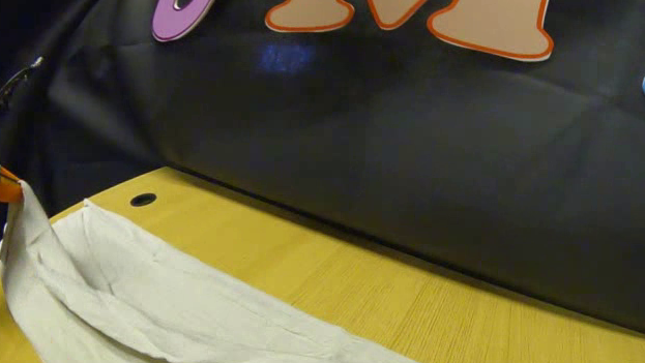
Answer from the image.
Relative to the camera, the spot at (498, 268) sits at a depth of 35.4 cm.
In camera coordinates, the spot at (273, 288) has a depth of 36.1 cm.
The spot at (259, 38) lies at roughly 40.5 cm from the camera.
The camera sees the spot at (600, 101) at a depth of 23.4 cm.
